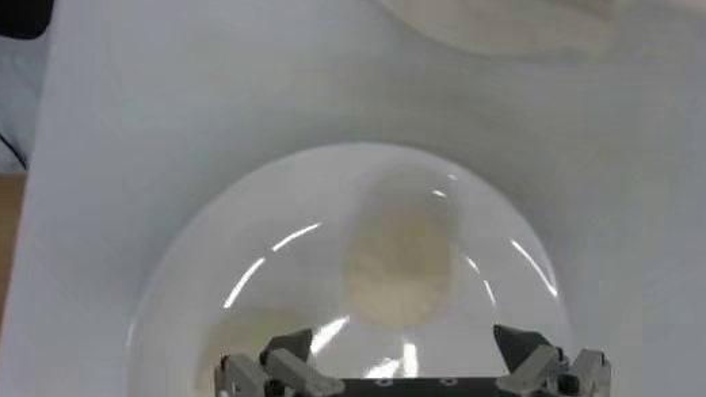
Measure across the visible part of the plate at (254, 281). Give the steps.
Physical span ~ 27.9 cm
Opposite edges: (129, 362), (523, 220)
Span in pixels = sqrt((523 - 129)**2 + (362 - 220)**2) = 419 px
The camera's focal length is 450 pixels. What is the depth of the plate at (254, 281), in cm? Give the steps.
Depth = focal length * physical span / span in pixels = 450 * 27.9 / 419 = 30.0 cm
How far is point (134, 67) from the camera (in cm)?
28.8
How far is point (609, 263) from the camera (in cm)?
37.3
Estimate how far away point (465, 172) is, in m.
0.315
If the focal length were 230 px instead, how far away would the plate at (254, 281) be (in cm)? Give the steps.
Depth = focal length * physical span / span in pixels = 230 * 27.9 / 419 = 15.3 cm
